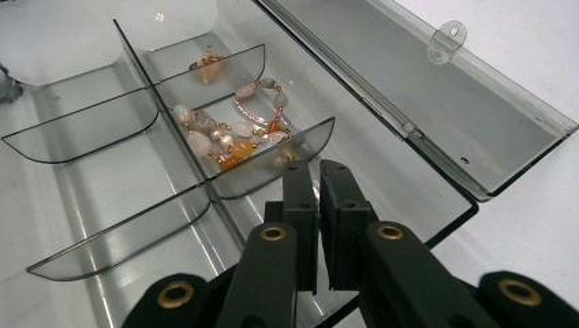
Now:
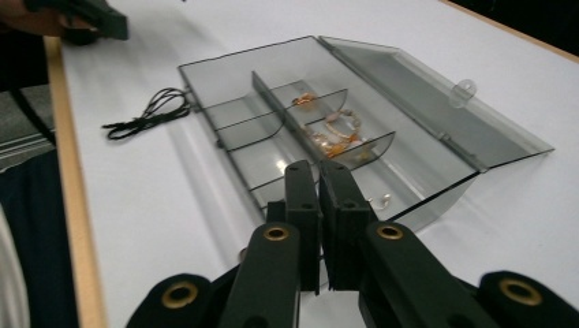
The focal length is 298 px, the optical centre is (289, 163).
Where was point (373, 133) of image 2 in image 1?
[308, 114]
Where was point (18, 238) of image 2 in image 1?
out of view
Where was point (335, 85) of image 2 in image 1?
[254, 38]
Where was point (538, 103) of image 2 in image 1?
[552, 52]
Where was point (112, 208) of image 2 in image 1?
out of view
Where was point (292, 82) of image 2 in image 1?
[196, 36]
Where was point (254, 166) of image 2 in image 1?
[113, 184]
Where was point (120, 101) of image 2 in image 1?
out of view
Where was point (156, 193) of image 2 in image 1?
out of view
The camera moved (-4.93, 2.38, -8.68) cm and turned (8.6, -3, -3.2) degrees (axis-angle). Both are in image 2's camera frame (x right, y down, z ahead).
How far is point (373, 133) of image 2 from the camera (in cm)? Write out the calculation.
Same point in image 1: (308, 114)
Lens distortion: small
Without the rotation = (308, 114) rotated by (-8.6, 3, 3.2) degrees = (325, 161)
Shift in x = 325 - 373 = -48 px
Pixels from centre = 325 - 289 = 36 px
Depth = (focal length · move right - pixels from centre · move ahead) / shift = (298 · (-4.93) - 36 · (-8.68)) / (-48) = (-1469.14 - (-312.48)) / (-48) = -1156.66 / (-48) = 24.1 cm
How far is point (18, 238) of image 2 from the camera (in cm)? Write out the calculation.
Same point in image 1: out of view, so can't triangulate
Depth ≈ 25.9 cm
